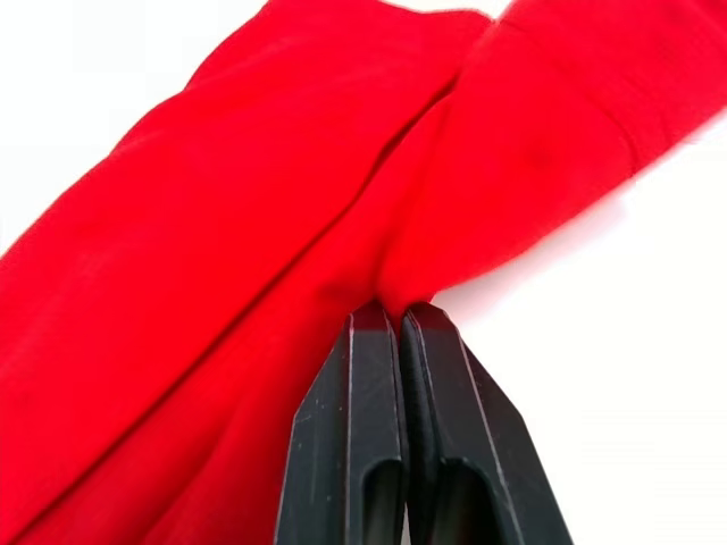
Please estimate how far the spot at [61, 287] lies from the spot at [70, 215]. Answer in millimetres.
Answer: 20 mm
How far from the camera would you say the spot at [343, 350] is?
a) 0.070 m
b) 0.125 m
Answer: a
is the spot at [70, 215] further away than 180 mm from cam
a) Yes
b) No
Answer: b
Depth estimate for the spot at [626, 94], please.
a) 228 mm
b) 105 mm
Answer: b
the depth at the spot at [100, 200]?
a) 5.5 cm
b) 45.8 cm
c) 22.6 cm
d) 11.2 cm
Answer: d
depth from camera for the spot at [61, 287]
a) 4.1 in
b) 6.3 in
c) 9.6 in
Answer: a
